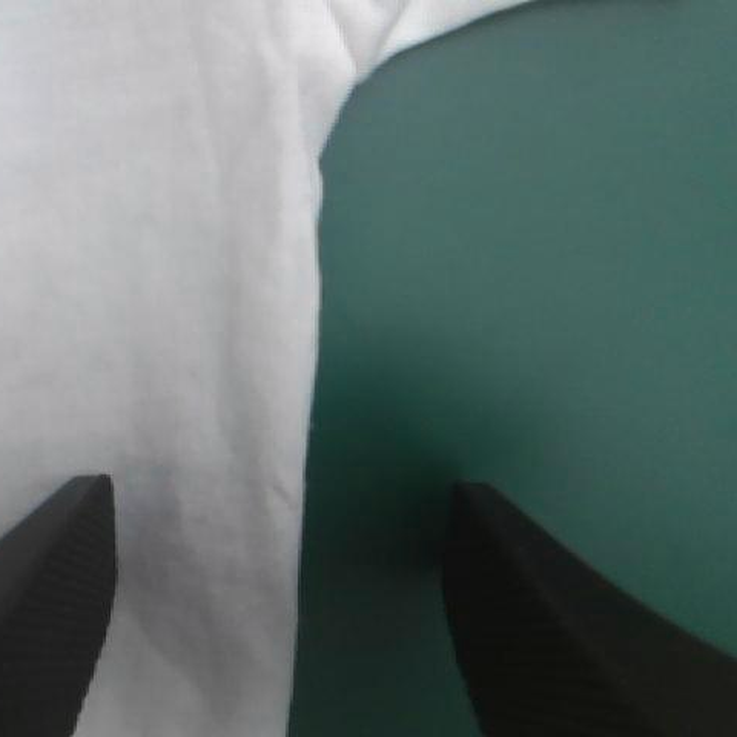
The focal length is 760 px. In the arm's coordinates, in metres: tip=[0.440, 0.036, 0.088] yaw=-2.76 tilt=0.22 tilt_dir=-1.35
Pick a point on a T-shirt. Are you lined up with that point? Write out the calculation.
T-shirt: at (49, 203)
Going straight down, the gripper lands at: (278, 520)
Offset right in the picture ~ -0.038 m
Offset up in the picture ~ 0.052 m
Picture right, in the arm's axes = (cos(yaw), sin(yaw)) = (cos(-2.76), sin(-2.76)) = (-0.928, -0.372)
Picture up, in the arm's axes = (-sin(yaw), cos(yaw)) = (0.372, -0.928)
Move = offset right * picture right + offset up * picture up = -0.038 * (-0.928, -0.372) + 0.052 * (0.372, -0.928) = (0.055, -0.034) m
New position = tip + move = (0.440, 0.036) + (0.055, -0.034) = (0.495, 0.002) m
Length of the move = sqrt(0.055**2 + (-0.034)**2) = 0.065 m
Lined up (within 0.02 m)? 0.065 >= 0.02, so no
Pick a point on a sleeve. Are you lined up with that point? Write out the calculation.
Sleeve: at (381, 29)
Going straight down, the gripper lands at: (278, 520)
Offset right in the picture ~ 0.015 m
Offset up in the picture ~ 0.079 m
Picture right, in the arm's axes = (cos(yaw), sin(yaw)) = (cos(-2.76), sin(-2.76)) = (-0.928, -0.372)
Picture up, in the arm's axes = (-sin(yaw), cos(yaw)) = (0.372, -0.928)
Move = offset right * picture right + offset up * picture up = 0.015 * (-0.928, -0.372) + 0.079 * (0.372, -0.928) = (0.015, -0.079) m
New position = tip + move = (0.440, 0.036) + (0.015, -0.079) = (0.455, -0.043) m
Length of the move = sqrt(0.015**2 + (-0.079)**2) = 0.080 m
Lined up (within 0.02 m)? 0.080 >= 0.02, so no
